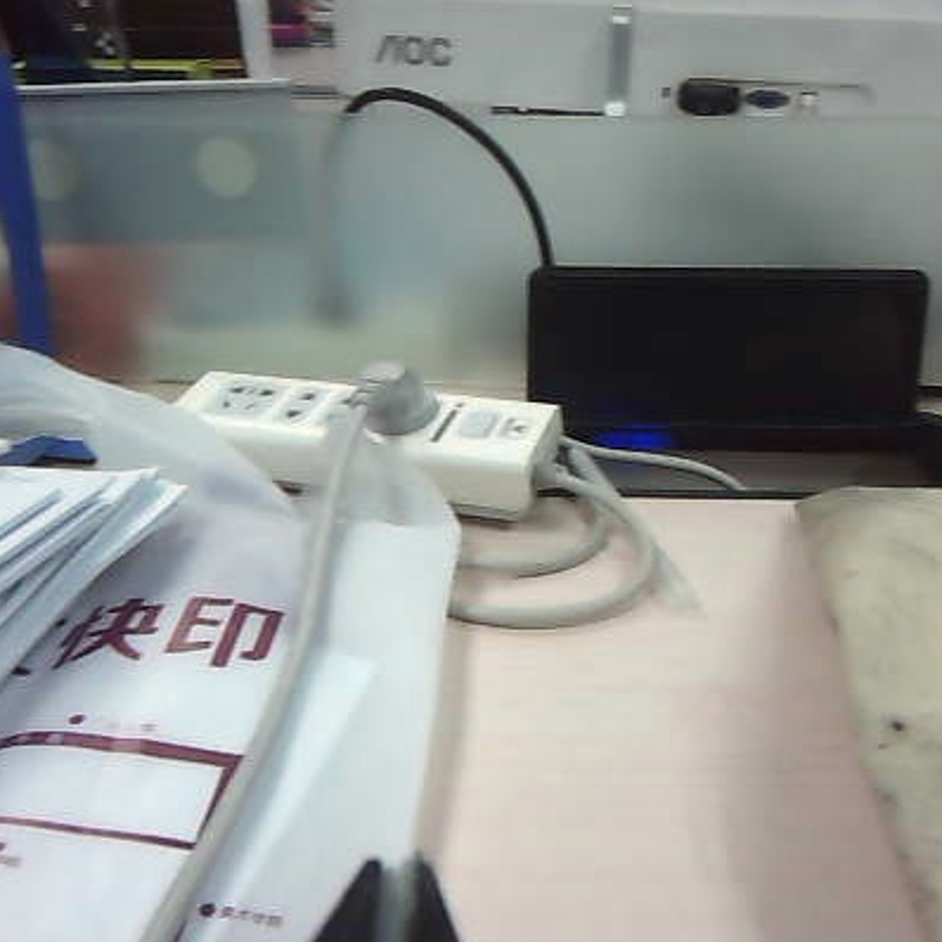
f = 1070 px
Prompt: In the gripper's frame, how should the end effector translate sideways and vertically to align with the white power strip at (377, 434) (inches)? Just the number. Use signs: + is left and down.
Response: +2.2, +6.6

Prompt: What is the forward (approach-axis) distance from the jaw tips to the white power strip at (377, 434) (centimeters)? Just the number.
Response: 39.8

